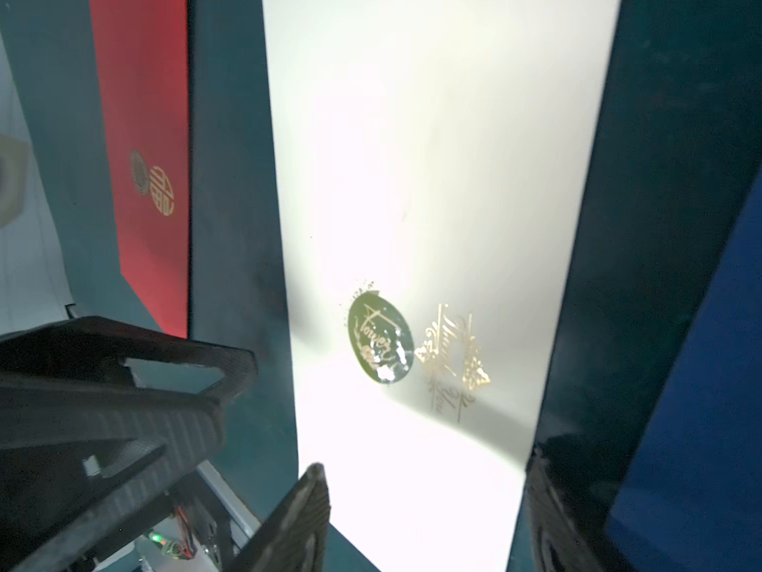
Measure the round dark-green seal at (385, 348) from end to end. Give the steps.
Real size: about 3.1 cm
Edges: (360, 295), (400, 379)
Apparent size = sqrt((400 - 360)^2 + (379 - 295)^2) = 93 px
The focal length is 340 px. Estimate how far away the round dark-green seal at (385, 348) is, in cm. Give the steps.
Depth = focal length * real size / apparent size = 340 * 3.1 / 93 = 11.3 cm
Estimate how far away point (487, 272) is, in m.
0.088
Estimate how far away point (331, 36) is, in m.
0.099
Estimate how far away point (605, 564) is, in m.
0.061
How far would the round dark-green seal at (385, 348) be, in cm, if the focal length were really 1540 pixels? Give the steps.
Depth = focal length * real size / apparent size = 1540 * 3.1 / 93 = 51.3 cm
